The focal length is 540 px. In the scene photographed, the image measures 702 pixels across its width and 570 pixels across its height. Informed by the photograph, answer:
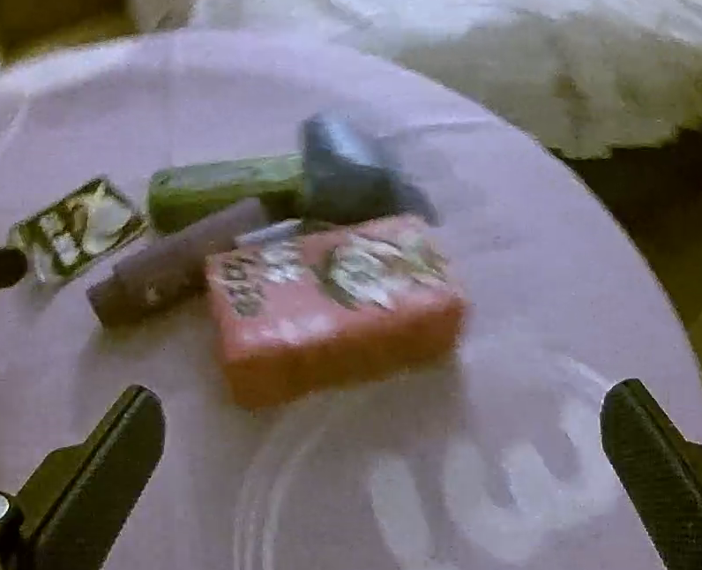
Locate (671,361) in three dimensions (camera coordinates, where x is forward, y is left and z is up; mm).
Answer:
(198, -132, -34)

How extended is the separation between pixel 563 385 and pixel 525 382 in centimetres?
1.5

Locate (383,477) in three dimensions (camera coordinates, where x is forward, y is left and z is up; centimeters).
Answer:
(17.7, -1.0, -6.5)

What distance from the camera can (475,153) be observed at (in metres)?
0.28

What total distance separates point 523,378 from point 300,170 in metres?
0.13

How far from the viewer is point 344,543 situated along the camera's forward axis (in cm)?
16.2

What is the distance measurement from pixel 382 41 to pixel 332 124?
29.5 centimetres

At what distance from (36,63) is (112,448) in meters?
0.40

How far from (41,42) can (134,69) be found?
175.4cm

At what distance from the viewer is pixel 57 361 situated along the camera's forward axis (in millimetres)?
204

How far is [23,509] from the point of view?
7.0 cm

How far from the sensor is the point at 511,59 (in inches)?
21.58

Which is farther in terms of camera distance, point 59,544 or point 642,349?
point 642,349

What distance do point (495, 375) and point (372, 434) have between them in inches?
2.03

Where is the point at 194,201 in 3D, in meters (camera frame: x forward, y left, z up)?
(0.243, 0.072, 0.038)

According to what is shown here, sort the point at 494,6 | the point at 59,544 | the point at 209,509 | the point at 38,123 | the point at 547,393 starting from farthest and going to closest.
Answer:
1. the point at 494,6
2. the point at 38,123
3. the point at 547,393
4. the point at 209,509
5. the point at 59,544

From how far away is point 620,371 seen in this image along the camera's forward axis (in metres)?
0.20

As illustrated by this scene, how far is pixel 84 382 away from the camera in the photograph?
0.649ft

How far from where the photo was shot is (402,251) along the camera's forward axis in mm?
202

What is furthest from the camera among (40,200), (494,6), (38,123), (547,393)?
(494,6)

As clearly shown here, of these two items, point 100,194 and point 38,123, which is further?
point 38,123

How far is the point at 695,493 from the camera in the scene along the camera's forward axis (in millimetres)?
69
